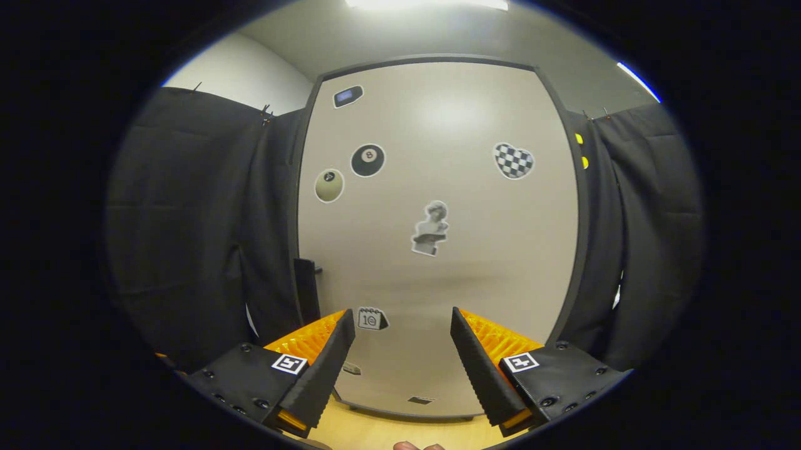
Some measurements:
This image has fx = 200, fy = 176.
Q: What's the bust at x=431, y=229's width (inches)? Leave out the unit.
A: 1.3
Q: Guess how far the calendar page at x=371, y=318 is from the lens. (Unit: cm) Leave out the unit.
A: 23.7
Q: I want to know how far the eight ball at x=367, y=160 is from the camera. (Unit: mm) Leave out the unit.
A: 229
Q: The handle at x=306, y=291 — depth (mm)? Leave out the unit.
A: 213
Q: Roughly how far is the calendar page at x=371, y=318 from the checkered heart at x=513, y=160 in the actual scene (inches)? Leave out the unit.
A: 11.1
